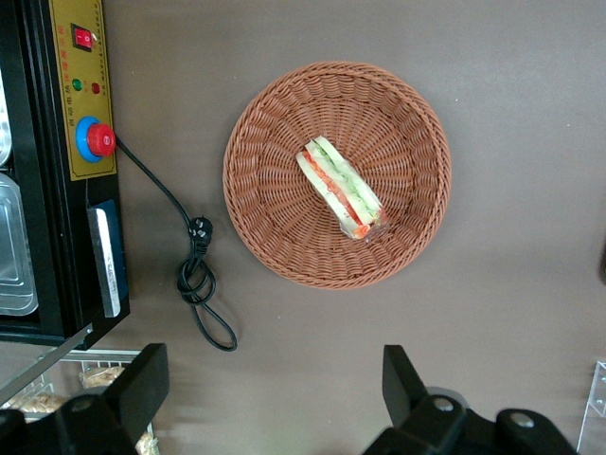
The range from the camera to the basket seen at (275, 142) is 20 in.
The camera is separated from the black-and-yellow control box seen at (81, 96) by 18 in.
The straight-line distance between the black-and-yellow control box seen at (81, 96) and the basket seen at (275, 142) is 10 in.
